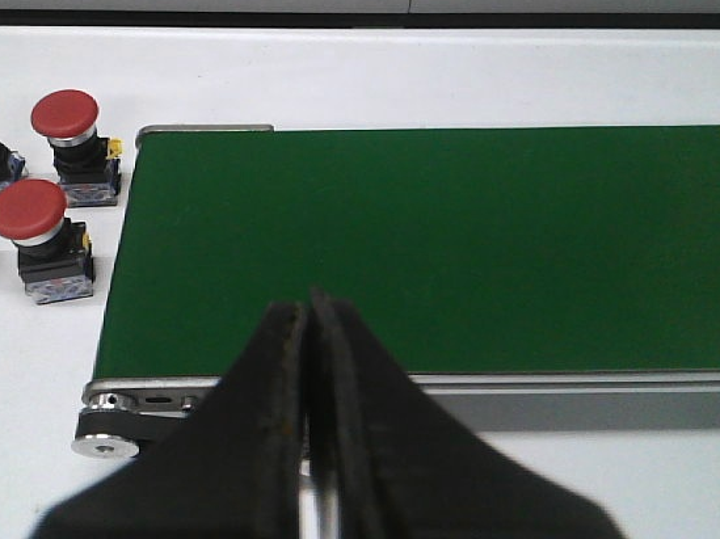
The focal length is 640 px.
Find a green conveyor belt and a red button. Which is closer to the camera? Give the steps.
Green conveyor belt: at (510, 249), depth ≈ 32.3 cm
Red button: at (64, 113), depth ≈ 37.3 cm
Depths: 32.3 < 37.3
Closer to the camera: green conveyor belt
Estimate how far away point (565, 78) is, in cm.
50.3
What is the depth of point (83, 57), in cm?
51.8
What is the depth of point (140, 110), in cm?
48.0
